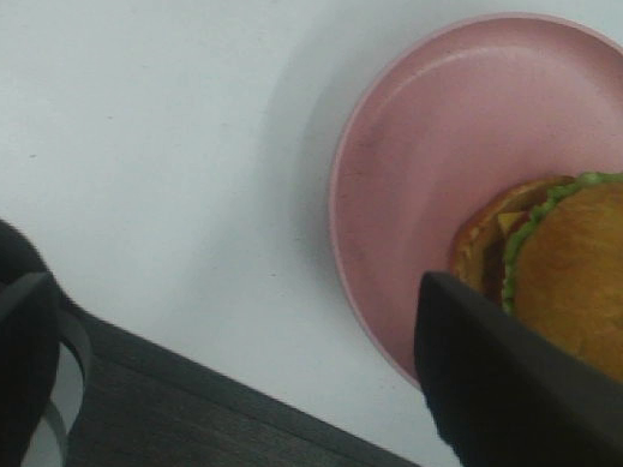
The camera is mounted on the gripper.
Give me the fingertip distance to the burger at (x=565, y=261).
187 mm
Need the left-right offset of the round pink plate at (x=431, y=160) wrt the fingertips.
Right: 108 mm
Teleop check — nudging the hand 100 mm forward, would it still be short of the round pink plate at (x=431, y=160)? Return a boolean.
True
